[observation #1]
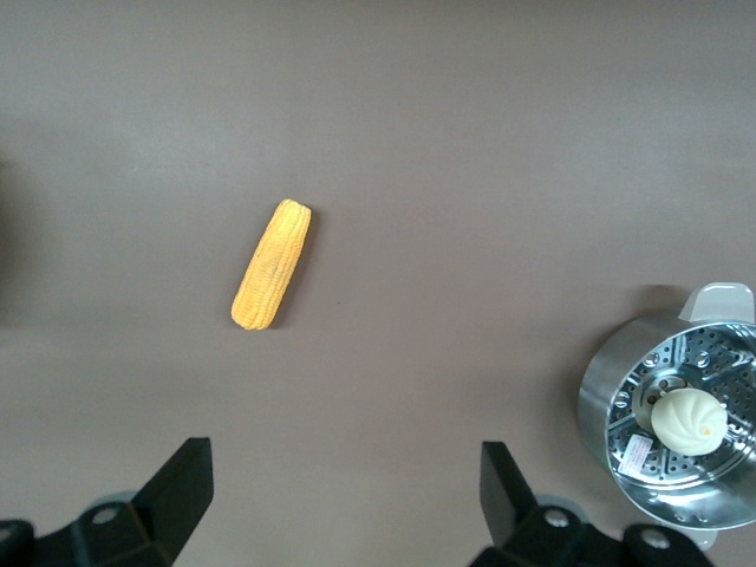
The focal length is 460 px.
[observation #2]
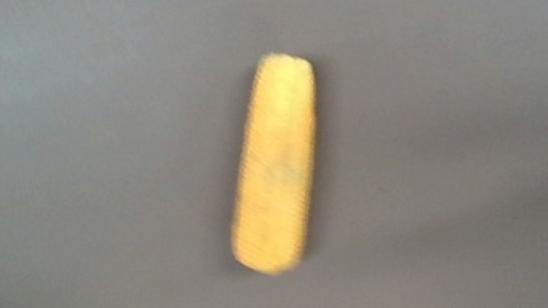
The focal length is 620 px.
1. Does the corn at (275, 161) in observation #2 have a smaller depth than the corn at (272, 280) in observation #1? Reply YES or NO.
YES.
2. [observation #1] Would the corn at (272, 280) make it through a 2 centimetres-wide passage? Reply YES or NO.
NO.
